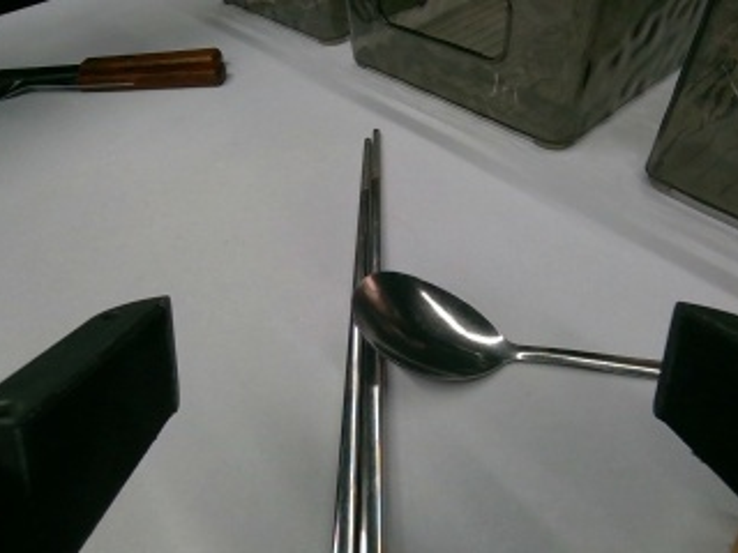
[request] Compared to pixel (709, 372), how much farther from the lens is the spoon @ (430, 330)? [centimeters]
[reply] 7.3 centimeters
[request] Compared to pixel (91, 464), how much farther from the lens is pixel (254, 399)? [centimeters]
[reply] 9.4 centimeters
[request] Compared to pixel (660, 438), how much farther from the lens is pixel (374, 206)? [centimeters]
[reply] 7.4 centimeters
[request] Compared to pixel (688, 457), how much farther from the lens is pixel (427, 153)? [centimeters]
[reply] 10.3 centimeters
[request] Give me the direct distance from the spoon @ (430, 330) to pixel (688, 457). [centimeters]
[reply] 7.5 centimeters
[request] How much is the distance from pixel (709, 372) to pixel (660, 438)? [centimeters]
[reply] 6.8 centimeters
